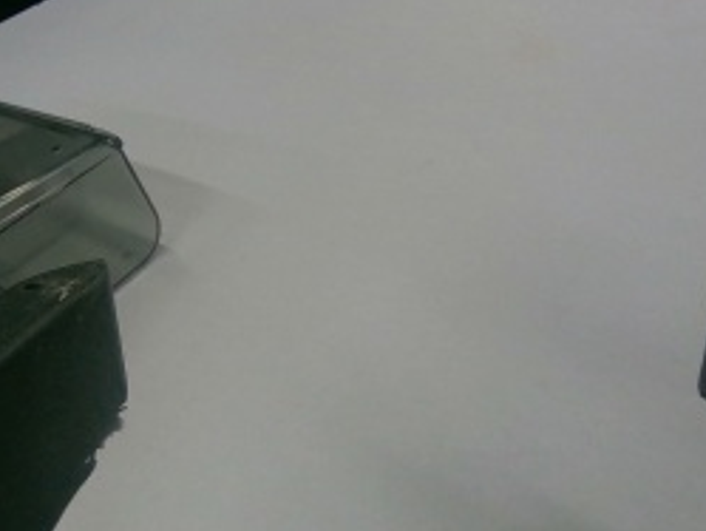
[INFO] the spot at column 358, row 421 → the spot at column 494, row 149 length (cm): 13.0
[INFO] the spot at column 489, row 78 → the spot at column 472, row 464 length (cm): 19.8
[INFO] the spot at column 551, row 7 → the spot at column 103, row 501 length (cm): 30.9
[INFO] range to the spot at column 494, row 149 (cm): 24.4
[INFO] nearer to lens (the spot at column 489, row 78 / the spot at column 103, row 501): spot at column 103, row 501
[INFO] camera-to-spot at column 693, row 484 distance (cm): 13.0
